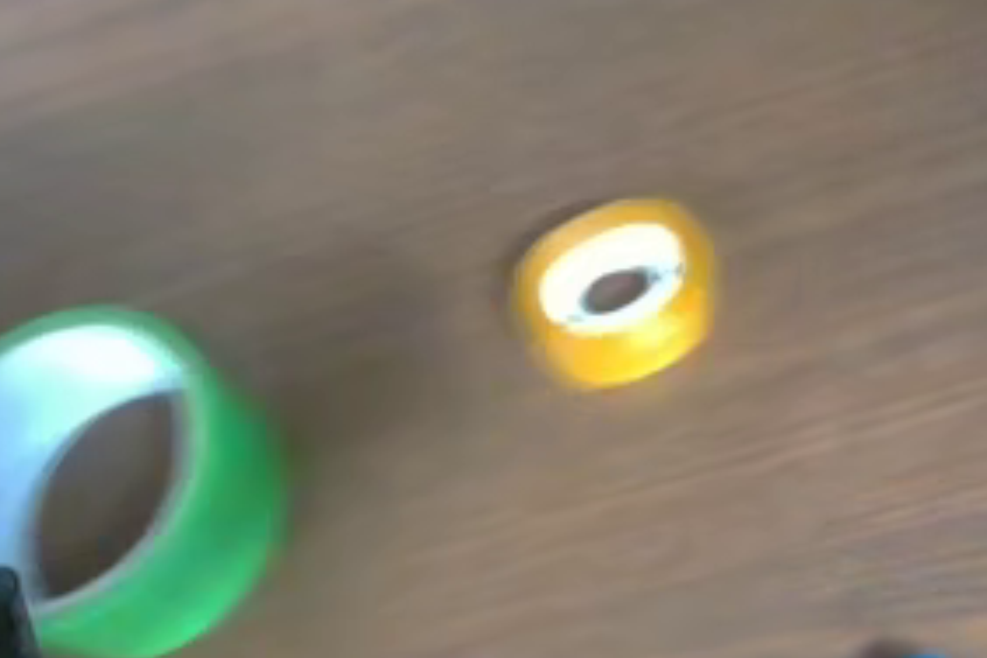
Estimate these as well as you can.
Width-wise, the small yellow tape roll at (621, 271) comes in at 2.4 in.
